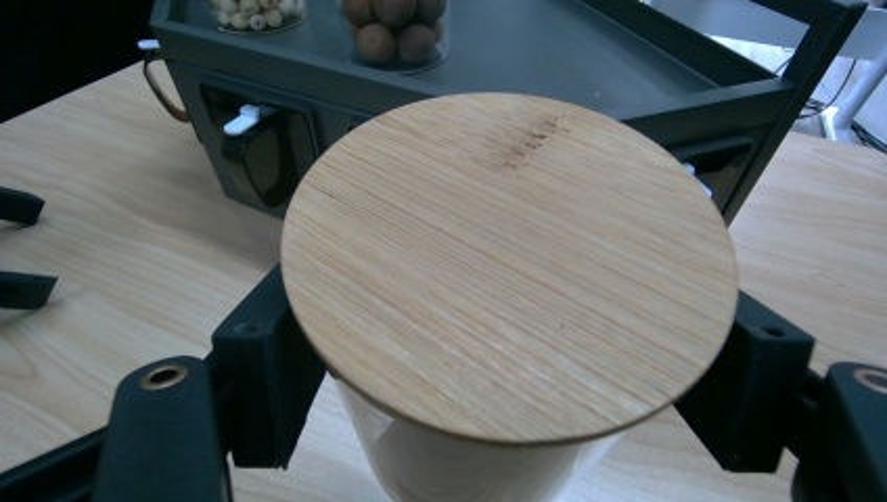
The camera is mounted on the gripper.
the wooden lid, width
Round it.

It's about 7 cm across.

